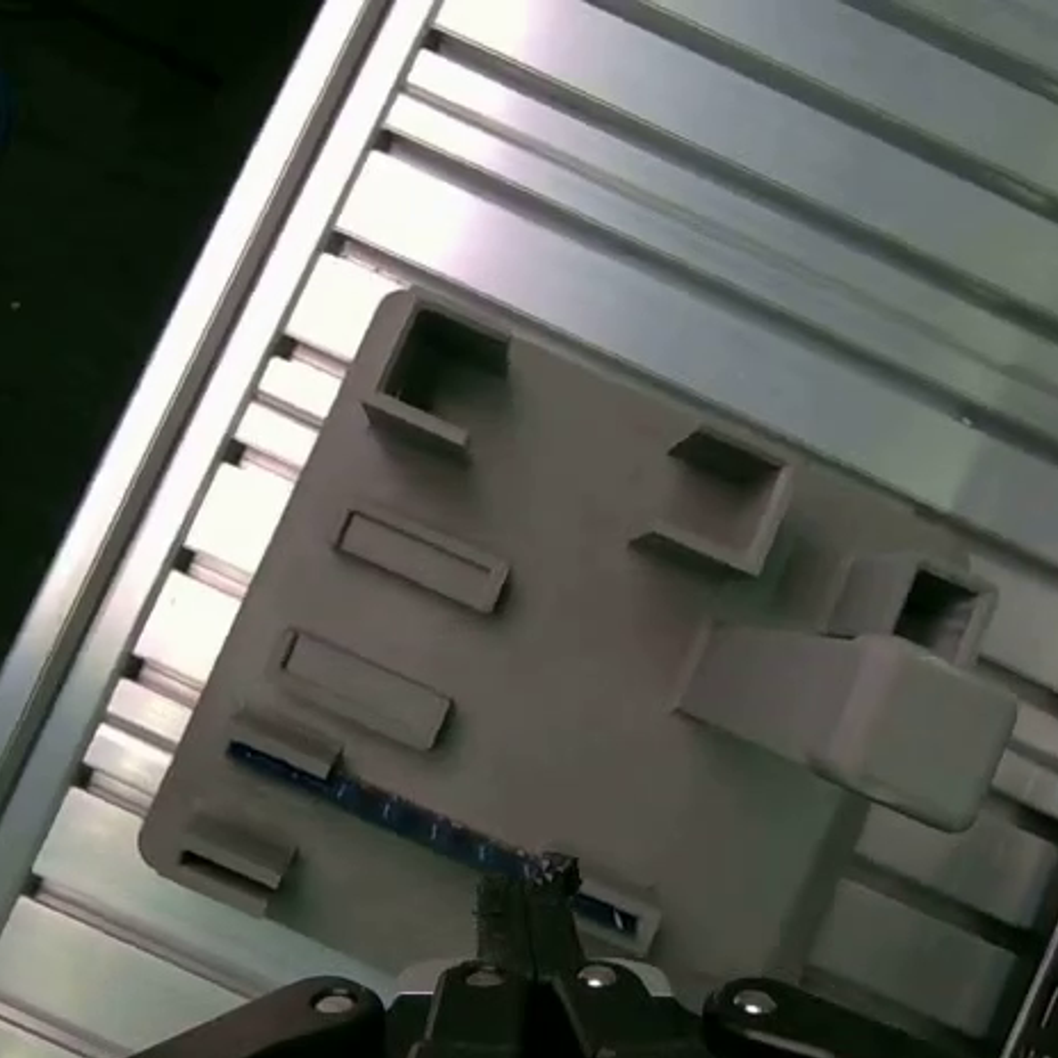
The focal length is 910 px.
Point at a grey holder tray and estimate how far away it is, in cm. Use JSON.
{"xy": [518, 541], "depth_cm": 29.8}
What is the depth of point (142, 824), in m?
0.294
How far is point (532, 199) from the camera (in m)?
0.311
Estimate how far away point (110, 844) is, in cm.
29.9
